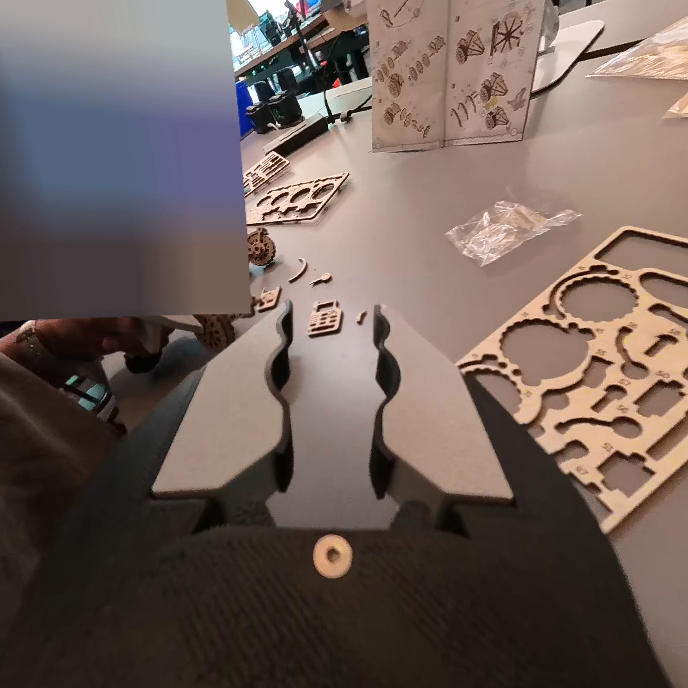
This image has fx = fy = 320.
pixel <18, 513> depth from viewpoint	18.2 cm
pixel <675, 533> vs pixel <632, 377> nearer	pixel <675, 533>
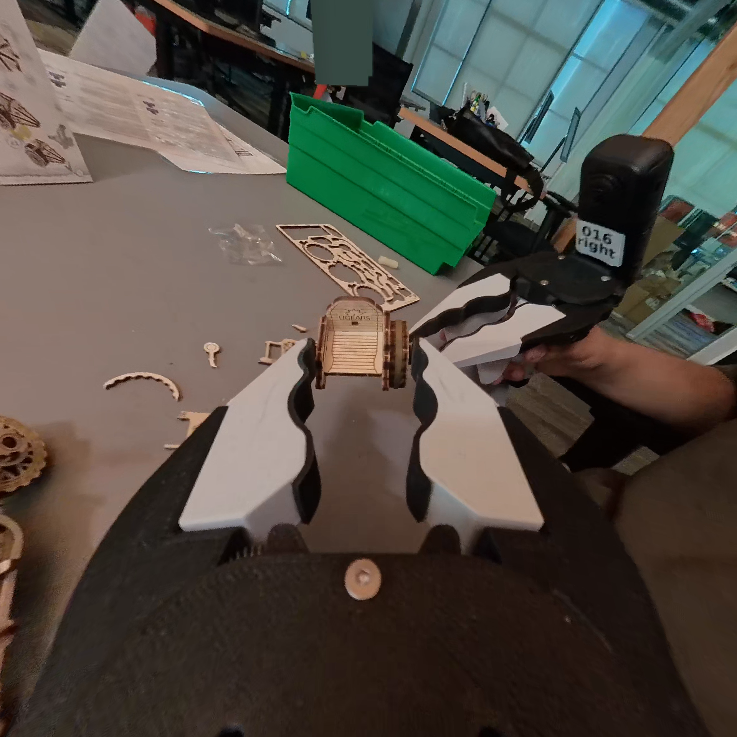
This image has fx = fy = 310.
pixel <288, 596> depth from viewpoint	4.8 cm
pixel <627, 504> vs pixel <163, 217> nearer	pixel <627, 504>
